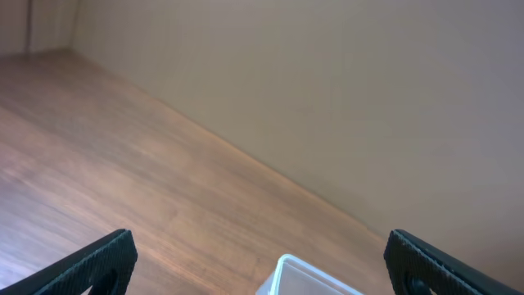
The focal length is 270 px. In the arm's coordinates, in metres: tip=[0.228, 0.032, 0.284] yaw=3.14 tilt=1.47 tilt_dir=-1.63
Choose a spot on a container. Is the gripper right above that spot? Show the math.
Container: pixel (297, 279)
Spot straight below the gripper: below the picture
Offset right in the picture: about 0.187 m
Offset up in the picture: about 0.158 m
Picture right, in the arm's axes = (cos(yaw), sin(yaw)) = (cos(3.14), sin(3.14)) = (-1.000, 0.002)
Picture up, in the arm's axes = (-sin(yaw), cos(yaw)) = (-0.002, -1.000)
Move = offset right * picture right + offset up * picture up = 0.187 * (-1.000, 0.002) + 0.158 * (-0.002, -1.000) = (-0.187, -0.158) m
New position = tip + move = (0.228, 0.032) + (-0.187, -0.158) = (0.041, -0.126) m
Length of the move = sqrt((-0.187)^2 + (-0.158)^2) = 0.245 m
Lined up (within 0.02 m)? 0.245 >= 0.02, so no
